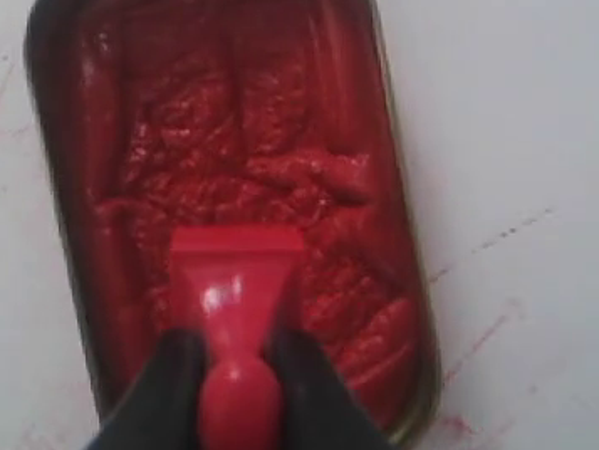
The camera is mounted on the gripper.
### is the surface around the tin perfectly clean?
no, there are red smudges and streaks on it.

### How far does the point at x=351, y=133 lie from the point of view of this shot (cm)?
approx. 20.5 centimetres

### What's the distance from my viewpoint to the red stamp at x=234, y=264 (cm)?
approx. 11.9 centimetres

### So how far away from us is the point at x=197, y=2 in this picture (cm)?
approx. 20.1 centimetres

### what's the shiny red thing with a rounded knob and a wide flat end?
a red stamp or its handle

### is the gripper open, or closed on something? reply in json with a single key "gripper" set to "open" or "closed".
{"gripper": "closed"}

